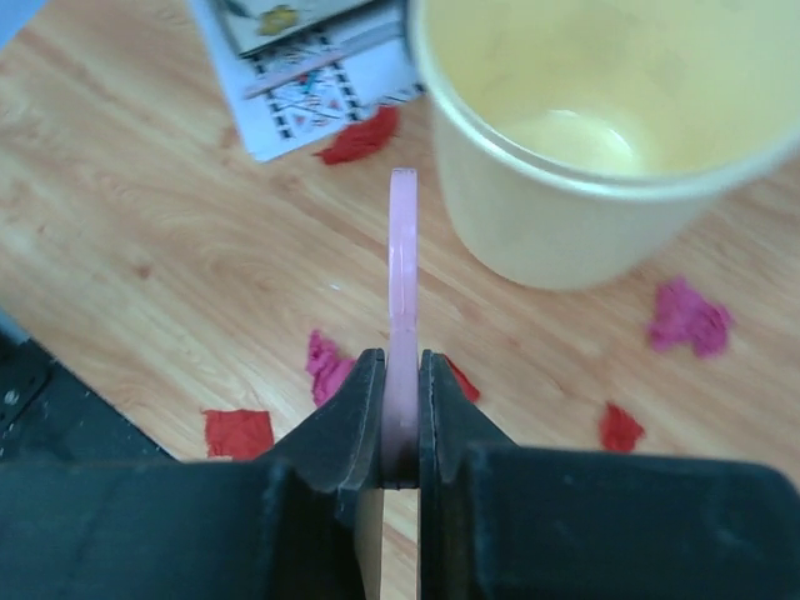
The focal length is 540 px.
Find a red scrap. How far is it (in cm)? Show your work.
Location: (366, 136)
Edge pixels: (324, 163), (398, 116)
Span in the image = √((398 - 324)² + (163 - 116)²) = 88 px
True span ≈ 9.1 cm
Distance = focal length × true span / span in the image = 540 × 9.1 / 88 = 55.8 cm
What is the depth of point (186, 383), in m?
0.500
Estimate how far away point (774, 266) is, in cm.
48.0
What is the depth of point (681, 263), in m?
0.489
